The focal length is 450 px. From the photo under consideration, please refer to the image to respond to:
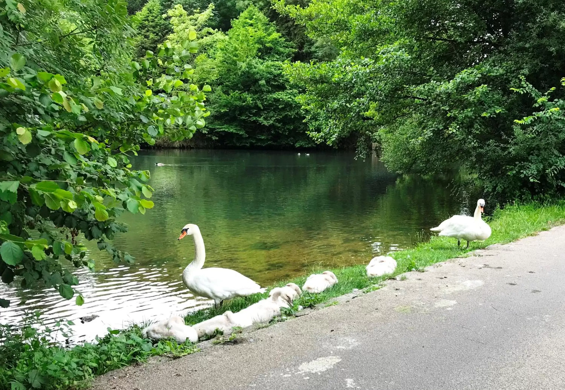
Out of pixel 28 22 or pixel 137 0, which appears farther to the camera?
pixel 137 0

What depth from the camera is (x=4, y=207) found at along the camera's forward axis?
2992 millimetres

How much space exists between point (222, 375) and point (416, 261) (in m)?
5.90

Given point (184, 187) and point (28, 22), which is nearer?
point (28, 22)

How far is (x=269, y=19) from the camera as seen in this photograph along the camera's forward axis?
6500 centimetres

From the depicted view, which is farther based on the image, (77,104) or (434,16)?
(434,16)

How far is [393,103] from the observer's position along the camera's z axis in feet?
57.2

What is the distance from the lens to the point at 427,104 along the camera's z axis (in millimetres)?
16641

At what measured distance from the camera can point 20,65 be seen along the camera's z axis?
2.93 metres

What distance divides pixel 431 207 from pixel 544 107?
7.34 m

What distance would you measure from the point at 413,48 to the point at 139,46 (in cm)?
5435

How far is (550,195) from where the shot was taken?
15.1 m

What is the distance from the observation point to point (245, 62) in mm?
57938

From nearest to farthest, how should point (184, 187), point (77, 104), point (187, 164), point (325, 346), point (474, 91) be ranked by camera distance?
point (77, 104) < point (325, 346) < point (474, 91) < point (184, 187) < point (187, 164)

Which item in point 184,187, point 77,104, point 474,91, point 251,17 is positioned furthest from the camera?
point 251,17

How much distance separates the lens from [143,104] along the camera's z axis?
459cm

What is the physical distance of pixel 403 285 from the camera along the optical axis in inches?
282

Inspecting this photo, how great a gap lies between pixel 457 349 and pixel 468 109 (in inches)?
448

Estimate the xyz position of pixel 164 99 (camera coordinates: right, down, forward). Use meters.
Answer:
(-1.24, -1.01, 4.70)

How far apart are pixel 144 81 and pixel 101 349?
299cm

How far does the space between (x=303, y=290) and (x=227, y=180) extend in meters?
24.3

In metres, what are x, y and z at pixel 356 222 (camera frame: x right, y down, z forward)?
(2.91, 1.10, 17.58)

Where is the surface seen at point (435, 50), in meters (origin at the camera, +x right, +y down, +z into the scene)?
(5.98, -5.64, 17.47)
